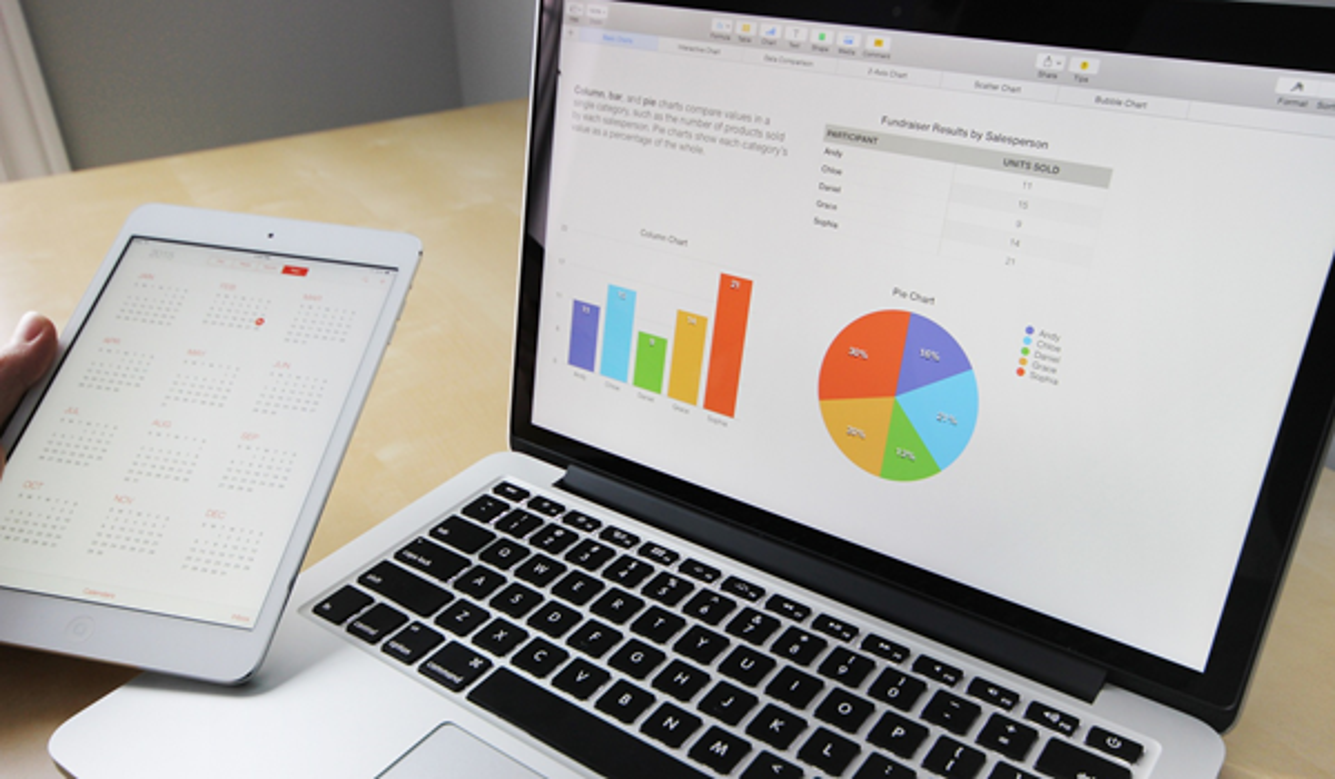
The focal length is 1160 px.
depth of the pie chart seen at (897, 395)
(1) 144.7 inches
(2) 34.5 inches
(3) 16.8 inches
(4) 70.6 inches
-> 3
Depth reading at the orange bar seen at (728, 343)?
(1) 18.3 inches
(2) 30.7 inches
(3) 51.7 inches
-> 1
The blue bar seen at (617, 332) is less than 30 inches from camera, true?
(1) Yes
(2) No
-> 1
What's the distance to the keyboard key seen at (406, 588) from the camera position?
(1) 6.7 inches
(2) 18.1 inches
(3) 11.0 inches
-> 2
